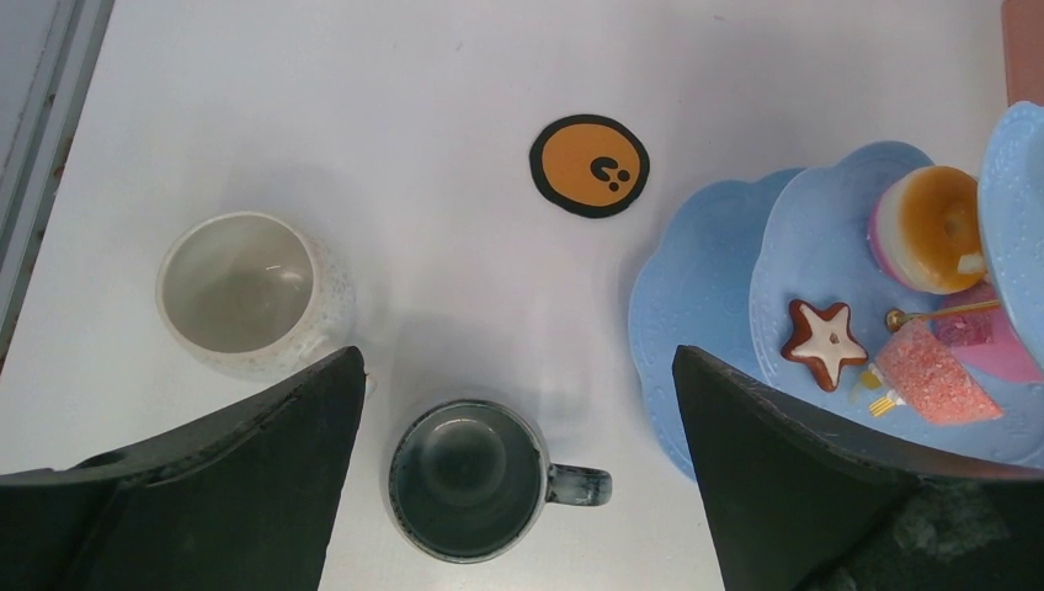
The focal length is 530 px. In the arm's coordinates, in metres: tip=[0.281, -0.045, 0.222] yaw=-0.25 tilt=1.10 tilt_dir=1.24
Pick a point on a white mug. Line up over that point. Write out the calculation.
White mug: pixel (255, 296)
Spot straight below the gripper: (474, 388)
Error right in the picture ~ -0.140 m
Error up in the picture ~ 0.057 m
Picture right, in the arm's axes = (cos(yaw), sin(yaw)) = (cos(-0.25), sin(-0.25)) = (0.969, -0.247)
Picture up, in the arm's axes = (-sin(yaw), cos(yaw)) = (0.247, 0.969)
Move = error right * picture right + error up * picture up = -0.140 * (0.969, -0.247) + 0.057 * (0.247, 0.969) = (-0.122, 0.090) m
Goal = tip + move = (0.281, -0.045) + (-0.122, 0.090) = (0.159, 0.045) m
Length of the move = sqrt((-0.122)**2 + 0.090**2) = 0.152 m
Lined up to begin with (within 0.02 m)? 0.152 >= 0.02, so no
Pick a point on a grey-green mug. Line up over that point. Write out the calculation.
Grey-green mug: pixel (477, 479)
Spot straight below the gripper: (474, 388)
Error right in the picture ~ 0.002 m
Error up in the picture ~ -0.058 m
Picture right, in the arm's axes = (cos(yaw), sin(yaw)) = (cos(-0.25), sin(-0.25)) = (0.969, -0.247)
Picture up, in the arm's axes = (-sin(yaw), cos(yaw)) = (0.247, 0.969)
Move = error right * picture right + error up * picture up = 0.002 * (0.969, -0.247) + (-0.058) * (0.247, 0.969) = (-0.012, -0.057) m
Goal = tip + move = (0.281, -0.045) + (-0.012, -0.057) = (0.269, -0.102) m
Length of the move = sqrt((-0.012)**2 + (-0.057)**2) = 0.058 m
Lined up to begin with (within 0.02 m)? 0.058 >= 0.02, so no
